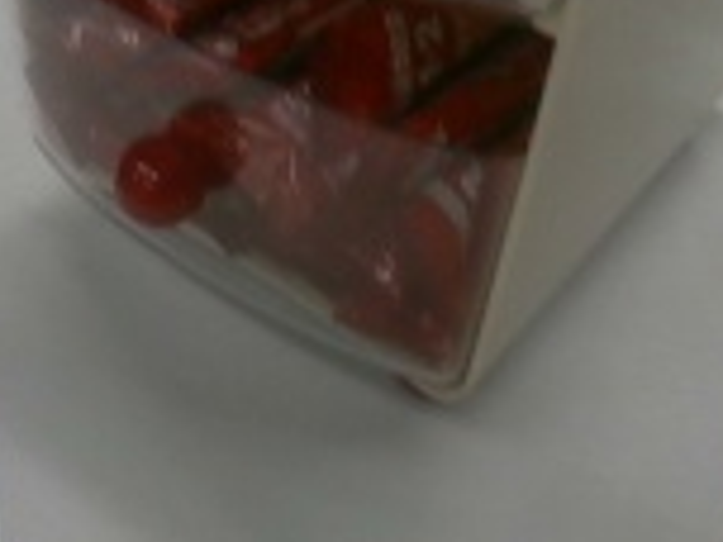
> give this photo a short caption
red wrapped packets in a clear-fronted container
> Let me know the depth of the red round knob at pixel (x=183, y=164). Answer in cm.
~18.9 cm
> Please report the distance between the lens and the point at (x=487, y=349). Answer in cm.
~20.2 cm
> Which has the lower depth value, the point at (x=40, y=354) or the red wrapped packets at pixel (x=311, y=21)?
The red wrapped packets at pixel (x=311, y=21)
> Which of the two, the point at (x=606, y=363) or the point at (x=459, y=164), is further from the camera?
The point at (x=606, y=363)
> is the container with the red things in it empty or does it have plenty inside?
plenty inside
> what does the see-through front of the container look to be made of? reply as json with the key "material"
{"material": "clear plastic"}
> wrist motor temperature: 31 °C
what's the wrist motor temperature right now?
the wrist motor is at 31 °c.
